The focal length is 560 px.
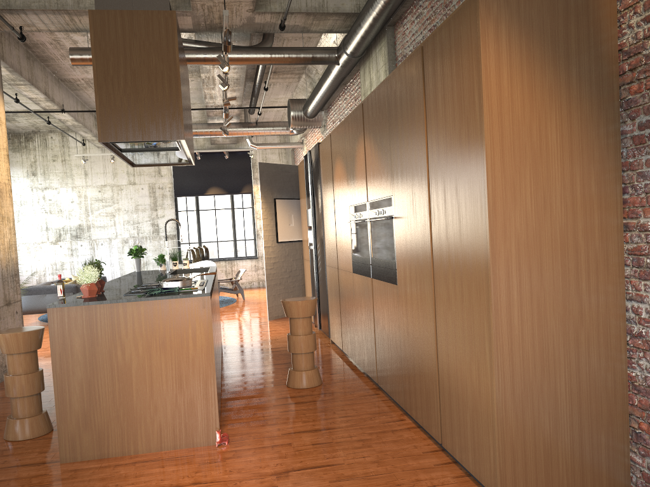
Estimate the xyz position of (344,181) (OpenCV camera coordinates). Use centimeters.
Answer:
(24, -97, 684)

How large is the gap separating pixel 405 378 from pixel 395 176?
1.76m

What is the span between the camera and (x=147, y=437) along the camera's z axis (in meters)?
4.53

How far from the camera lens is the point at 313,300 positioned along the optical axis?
616cm

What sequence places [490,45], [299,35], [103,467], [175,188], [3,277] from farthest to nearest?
1. [175,188]
2. [299,35]
3. [3,277]
4. [103,467]
5. [490,45]

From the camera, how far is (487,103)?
10.4ft

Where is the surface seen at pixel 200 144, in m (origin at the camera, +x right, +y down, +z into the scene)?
(-3.95, -3.74, 17.90)

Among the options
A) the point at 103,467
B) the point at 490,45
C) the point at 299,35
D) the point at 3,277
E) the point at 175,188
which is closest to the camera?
the point at 490,45

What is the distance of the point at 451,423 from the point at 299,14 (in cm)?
595

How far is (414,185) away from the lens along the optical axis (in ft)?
14.3

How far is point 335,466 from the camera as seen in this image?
4.08 meters

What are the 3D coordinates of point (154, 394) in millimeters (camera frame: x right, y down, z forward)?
(-1373, 1073, 4532)

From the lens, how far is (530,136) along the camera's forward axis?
3.22 metres

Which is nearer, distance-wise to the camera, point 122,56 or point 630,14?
point 630,14

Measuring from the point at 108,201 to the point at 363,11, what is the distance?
42.1 feet

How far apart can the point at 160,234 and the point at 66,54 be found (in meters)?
7.94

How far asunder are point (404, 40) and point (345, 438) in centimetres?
498

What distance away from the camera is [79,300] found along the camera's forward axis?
459 cm

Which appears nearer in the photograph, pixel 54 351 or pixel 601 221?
pixel 601 221

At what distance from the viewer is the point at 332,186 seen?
7595 millimetres

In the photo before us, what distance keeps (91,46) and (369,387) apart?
13.6ft

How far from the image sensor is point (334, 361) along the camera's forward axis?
7.37m

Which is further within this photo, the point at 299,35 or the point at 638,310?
the point at 299,35
